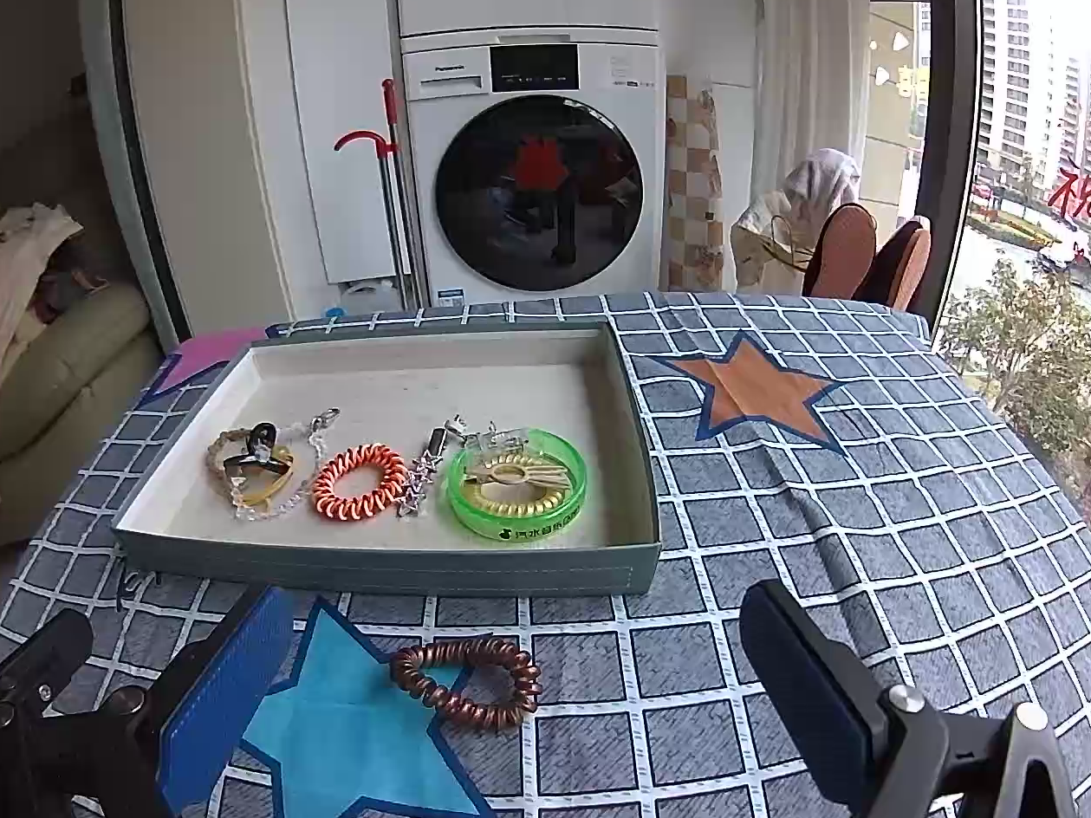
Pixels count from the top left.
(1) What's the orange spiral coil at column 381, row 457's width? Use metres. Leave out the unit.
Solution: 0.057
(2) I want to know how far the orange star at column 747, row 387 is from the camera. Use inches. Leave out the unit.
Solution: 14.3
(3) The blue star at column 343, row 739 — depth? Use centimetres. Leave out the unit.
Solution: 18.3
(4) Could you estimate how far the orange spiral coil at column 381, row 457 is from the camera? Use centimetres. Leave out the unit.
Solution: 30.2
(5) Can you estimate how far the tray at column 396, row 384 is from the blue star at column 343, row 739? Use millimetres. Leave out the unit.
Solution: 259
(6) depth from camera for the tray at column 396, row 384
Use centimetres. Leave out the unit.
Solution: 38.6
